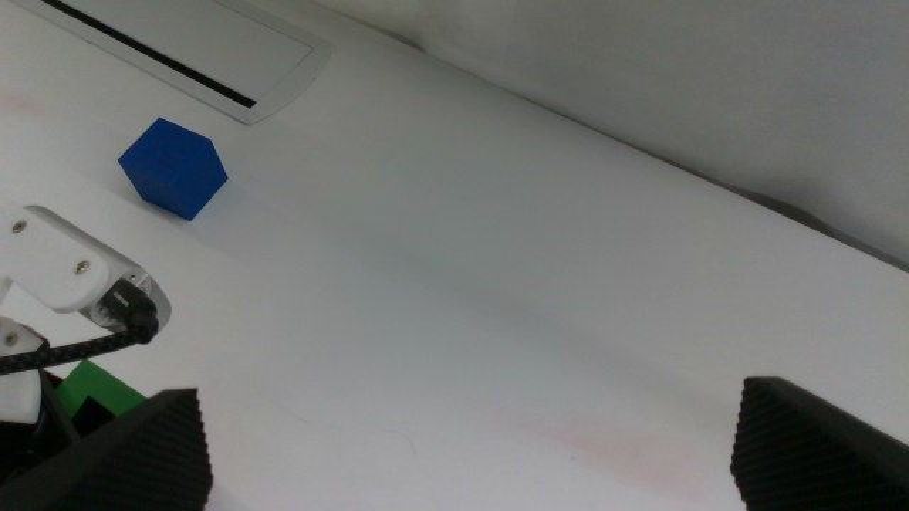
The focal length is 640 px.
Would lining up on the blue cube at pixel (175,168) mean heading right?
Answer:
No
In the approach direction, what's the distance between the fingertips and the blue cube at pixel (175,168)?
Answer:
37.6 cm
